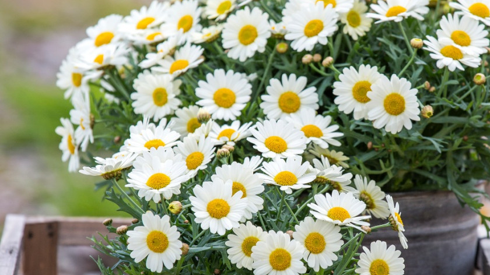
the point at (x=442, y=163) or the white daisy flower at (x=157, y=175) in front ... white daisy flower at (x=157, y=175)
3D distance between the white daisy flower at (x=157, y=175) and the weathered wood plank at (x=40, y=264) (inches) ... 13
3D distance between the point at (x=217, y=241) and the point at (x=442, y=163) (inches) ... 8
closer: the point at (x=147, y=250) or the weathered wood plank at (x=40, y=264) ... point at (x=147, y=250)
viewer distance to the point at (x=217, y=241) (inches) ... 24
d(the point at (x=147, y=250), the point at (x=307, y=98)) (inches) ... 7
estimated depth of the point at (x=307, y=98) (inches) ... 28
